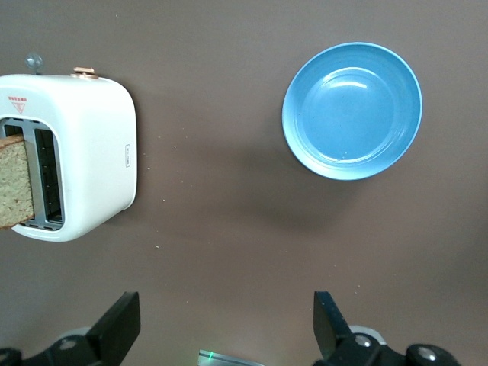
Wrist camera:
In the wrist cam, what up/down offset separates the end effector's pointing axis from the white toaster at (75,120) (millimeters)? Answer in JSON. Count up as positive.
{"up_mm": 126}
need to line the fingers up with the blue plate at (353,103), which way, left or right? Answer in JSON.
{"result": "right"}
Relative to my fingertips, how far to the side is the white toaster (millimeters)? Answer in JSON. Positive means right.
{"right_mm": -202}
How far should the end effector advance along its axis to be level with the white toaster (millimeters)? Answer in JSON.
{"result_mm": 209}
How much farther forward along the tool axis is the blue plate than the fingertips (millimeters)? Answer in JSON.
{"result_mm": 298}
